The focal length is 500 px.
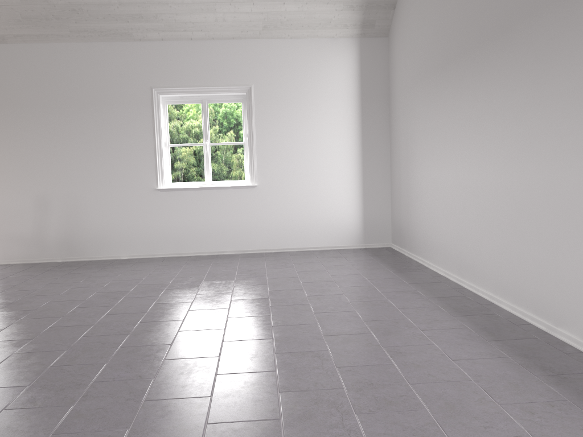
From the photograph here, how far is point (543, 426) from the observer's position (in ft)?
6.32

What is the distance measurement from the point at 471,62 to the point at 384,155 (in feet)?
8.27

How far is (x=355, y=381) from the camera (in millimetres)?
2395

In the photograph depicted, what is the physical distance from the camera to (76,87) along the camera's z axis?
6084 mm

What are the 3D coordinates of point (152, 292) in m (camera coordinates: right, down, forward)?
(-1.22, 0.64, 4.41)

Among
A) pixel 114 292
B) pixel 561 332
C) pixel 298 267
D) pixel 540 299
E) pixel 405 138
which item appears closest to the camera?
pixel 561 332

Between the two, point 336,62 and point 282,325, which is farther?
point 336,62

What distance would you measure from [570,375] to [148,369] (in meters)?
2.07

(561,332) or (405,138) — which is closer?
(561,332)

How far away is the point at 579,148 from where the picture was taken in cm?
267

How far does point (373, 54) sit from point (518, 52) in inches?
128

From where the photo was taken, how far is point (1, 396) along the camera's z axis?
2360mm

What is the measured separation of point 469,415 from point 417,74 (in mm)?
3973

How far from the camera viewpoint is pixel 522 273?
130 inches

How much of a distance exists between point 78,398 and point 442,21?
4.10 metres

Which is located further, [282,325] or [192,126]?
[192,126]

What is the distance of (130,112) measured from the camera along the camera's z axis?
615cm

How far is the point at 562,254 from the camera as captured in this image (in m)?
2.85

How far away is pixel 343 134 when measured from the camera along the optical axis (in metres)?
6.36

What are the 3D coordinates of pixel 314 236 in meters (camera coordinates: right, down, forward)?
(0.29, 0.23, 6.44)

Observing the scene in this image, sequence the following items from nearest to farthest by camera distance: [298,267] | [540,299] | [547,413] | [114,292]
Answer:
[547,413], [540,299], [114,292], [298,267]

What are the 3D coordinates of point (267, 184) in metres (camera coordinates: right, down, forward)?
(-0.30, -0.43, 6.34)

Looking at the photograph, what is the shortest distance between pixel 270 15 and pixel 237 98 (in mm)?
1080
